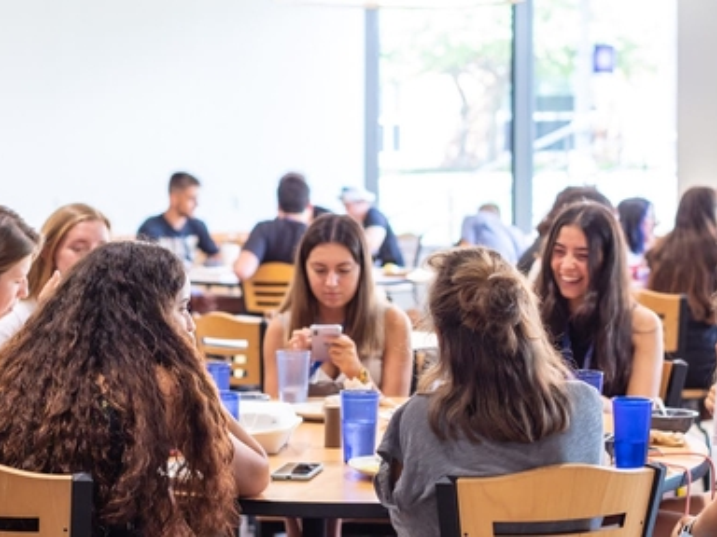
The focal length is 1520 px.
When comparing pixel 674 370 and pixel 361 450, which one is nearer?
pixel 361 450

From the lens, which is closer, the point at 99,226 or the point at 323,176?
the point at 99,226

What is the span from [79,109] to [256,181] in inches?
62.3

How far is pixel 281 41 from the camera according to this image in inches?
460

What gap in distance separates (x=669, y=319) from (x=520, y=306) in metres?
3.07

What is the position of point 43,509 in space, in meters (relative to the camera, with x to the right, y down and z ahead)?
(-0.50, 0.38, 2.41)

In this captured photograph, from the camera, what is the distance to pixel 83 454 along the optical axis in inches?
95.7

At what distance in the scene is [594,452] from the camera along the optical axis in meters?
2.61

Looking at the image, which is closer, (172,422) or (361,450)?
(172,422)

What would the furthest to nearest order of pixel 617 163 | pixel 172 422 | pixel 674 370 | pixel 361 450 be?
pixel 617 163
pixel 674 370
pixel 361 450
pixel 172 422

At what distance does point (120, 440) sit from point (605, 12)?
9.06 metres

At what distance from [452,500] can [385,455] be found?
0.29 meters

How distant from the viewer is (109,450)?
8.02 feet

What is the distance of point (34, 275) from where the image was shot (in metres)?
4.43

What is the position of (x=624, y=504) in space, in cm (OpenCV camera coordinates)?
(43, 38, 244)

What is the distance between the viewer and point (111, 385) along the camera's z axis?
8.01ft

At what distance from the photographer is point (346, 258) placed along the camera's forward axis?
166 inches

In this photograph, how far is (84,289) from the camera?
2.50 m

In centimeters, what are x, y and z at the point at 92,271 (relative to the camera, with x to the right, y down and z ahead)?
(-44, 0, 254)

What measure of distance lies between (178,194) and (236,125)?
2.80 meters

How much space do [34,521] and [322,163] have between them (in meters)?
9.50

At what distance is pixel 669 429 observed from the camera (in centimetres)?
321

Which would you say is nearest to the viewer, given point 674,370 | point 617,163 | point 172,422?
point 172,422
